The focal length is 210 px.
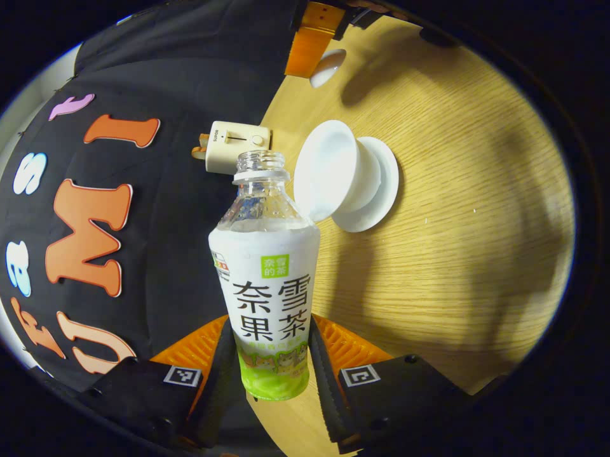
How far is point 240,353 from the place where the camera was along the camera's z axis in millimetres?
107

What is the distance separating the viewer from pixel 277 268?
0.089m

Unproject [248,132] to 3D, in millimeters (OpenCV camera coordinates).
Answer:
(-137, -285, 460)

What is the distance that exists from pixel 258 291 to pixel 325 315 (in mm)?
168

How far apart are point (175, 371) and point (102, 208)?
68.3 cm

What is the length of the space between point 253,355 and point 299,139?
0.380m

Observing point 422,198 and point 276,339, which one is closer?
point 276,339

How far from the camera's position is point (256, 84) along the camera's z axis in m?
0.672

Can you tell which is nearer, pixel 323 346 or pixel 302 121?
pixel 323 346

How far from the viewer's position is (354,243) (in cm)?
20.6

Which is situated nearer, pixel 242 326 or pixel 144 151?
pixel 242 326

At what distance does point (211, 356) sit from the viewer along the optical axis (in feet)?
0.255

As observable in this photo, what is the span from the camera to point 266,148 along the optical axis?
1.569 feet

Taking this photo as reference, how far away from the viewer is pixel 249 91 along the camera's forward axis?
67.9 cm

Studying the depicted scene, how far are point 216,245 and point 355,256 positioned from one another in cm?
14.9

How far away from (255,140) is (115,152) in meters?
0.536

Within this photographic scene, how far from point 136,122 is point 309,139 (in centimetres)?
81.2

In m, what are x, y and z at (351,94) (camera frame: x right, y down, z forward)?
(0.073, -0.205, 0.214)

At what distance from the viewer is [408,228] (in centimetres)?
15.0

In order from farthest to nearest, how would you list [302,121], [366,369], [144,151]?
[144,151] > [302,121] > [366,369]

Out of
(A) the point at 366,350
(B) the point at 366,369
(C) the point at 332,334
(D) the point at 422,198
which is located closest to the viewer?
(B) the point at 366,369

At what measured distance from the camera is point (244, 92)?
676 millimetres

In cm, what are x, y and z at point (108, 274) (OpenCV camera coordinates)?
(-58.4, 15.9, 38.0)
